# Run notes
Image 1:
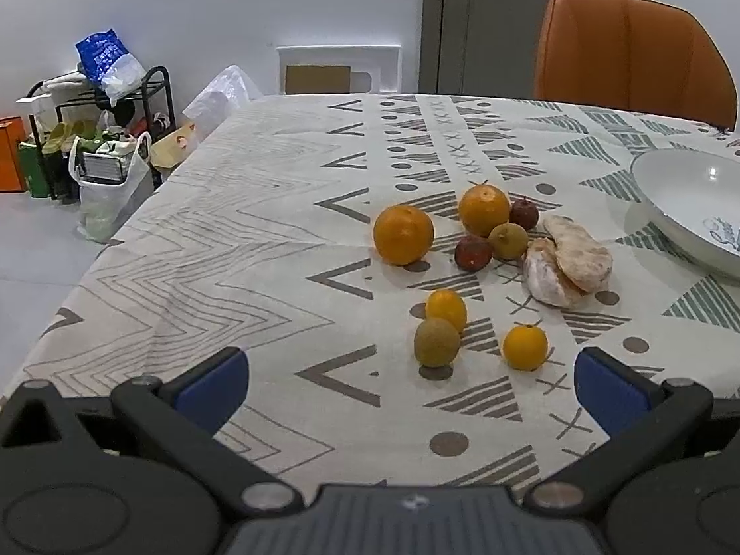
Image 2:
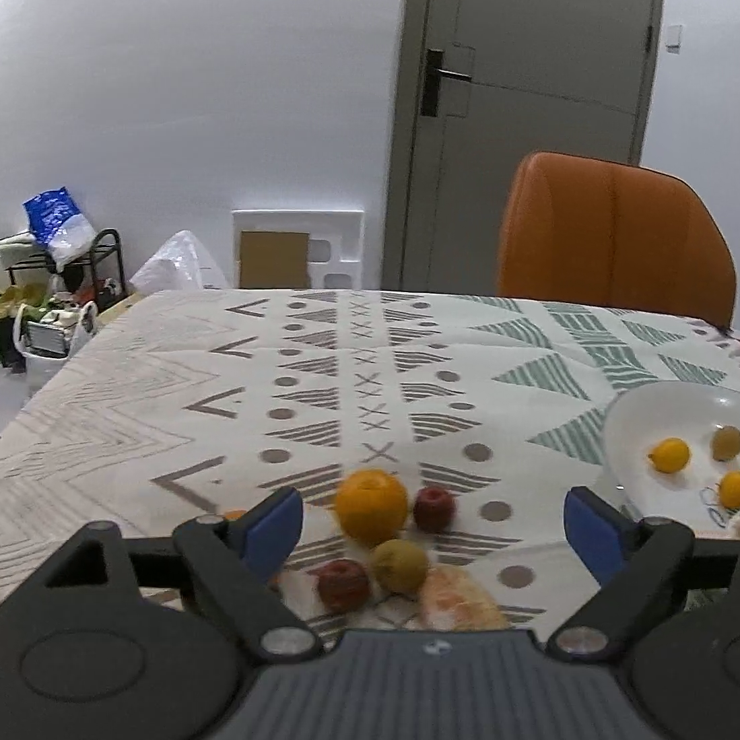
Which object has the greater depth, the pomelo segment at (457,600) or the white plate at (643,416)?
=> the white plate
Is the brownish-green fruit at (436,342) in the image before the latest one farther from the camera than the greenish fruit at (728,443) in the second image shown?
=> nope
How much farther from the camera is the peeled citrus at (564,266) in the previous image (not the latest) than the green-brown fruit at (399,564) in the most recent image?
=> 8.4cm
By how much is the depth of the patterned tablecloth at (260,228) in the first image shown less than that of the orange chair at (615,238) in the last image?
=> 44.5cm
